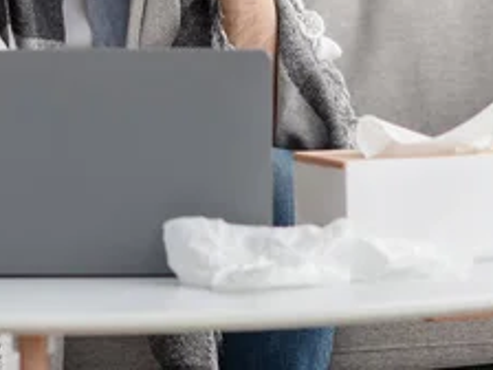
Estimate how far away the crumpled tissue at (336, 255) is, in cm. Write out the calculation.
Edges: (166, 255), (472, 259)
Actual size ≈ 30.1 cm
Size in pixels = √((472 − 166)² + (259 − 255)²) = 306 px
Focal length ≈ 3230 px
Depth = focal length × actual size ÷ size in pixels = 3230 × 30.1 ÷ 306 = 317.7 cm
